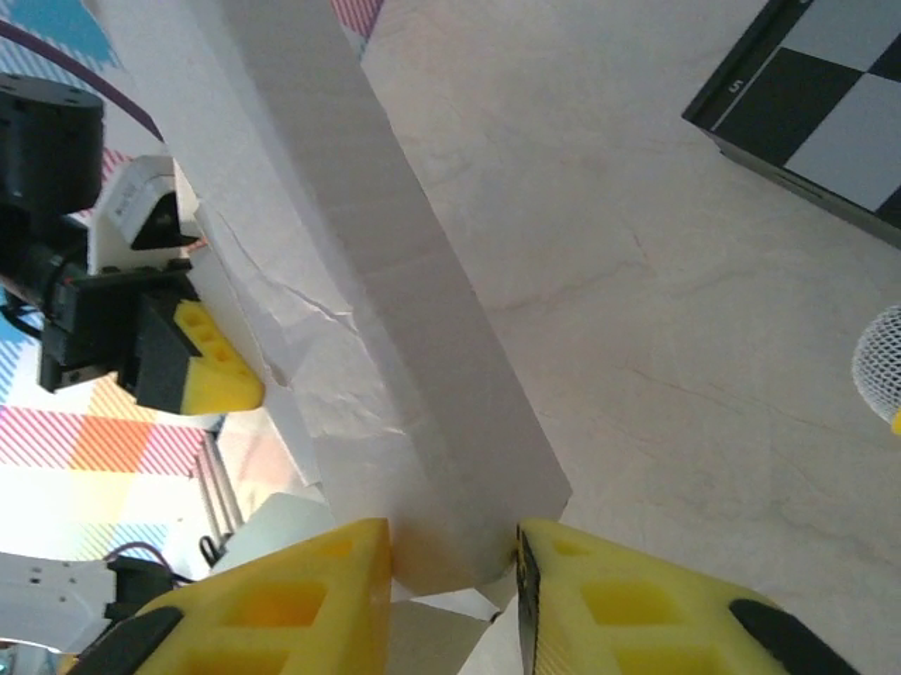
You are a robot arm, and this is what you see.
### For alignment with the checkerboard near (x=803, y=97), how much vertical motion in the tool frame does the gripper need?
Up: 6.3 centimeters.

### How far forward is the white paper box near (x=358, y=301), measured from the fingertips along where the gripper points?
0.9 centimeters.

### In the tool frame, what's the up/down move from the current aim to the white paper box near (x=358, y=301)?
Up: 4.1 centimeters.

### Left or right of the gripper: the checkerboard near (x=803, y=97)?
Right.

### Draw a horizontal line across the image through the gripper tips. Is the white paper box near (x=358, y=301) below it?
No.

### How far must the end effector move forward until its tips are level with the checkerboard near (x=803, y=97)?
17.1 centimeters.

